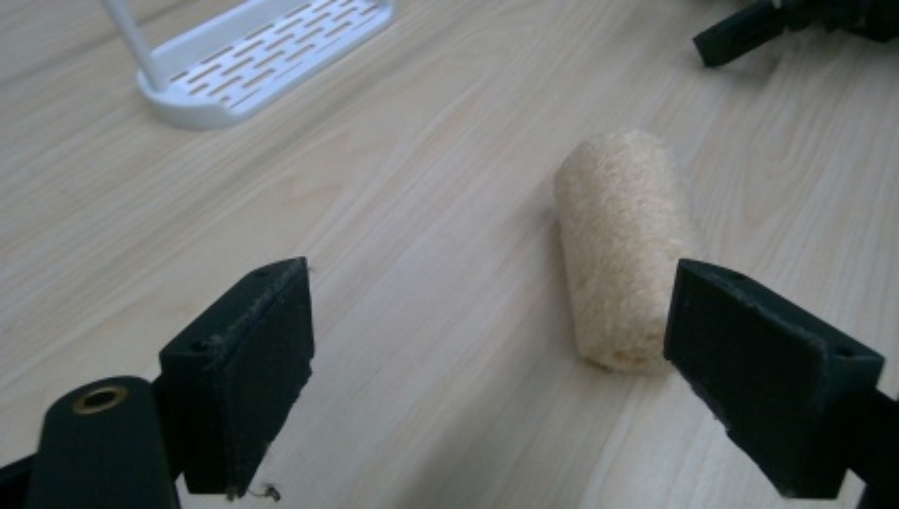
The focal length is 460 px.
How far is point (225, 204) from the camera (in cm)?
21.0
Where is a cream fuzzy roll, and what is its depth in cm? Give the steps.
Location: (622, 206)
Edges: (614, 135), (649, 370)
Size in the image = √((649 - 614)² + (370 - 135)²) = 238 px
Real size ≈ 8.5 cm
Depth = focal length · real size / size in the image = 460 · 8.5 / 238 = 16.4 cm
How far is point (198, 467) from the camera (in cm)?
6.6
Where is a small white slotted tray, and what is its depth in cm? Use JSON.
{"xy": [230, 66], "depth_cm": 26.5}
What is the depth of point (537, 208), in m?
0.215
